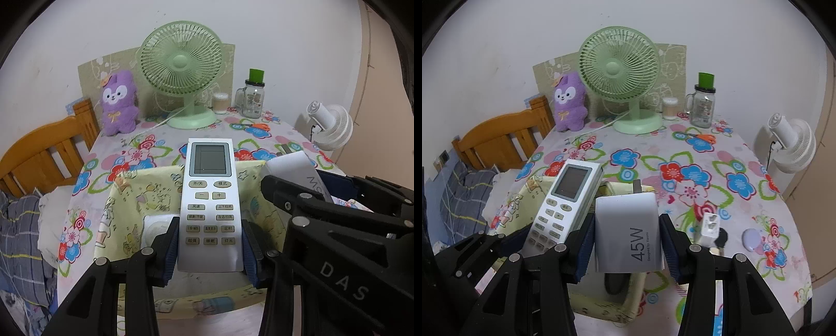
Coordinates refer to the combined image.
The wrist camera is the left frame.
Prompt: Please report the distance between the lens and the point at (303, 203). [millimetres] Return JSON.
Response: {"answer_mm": 66}

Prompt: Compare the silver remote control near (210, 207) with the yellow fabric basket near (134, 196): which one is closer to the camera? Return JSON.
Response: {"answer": "silver remote control"}

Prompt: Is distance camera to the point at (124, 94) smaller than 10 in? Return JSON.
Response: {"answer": false}

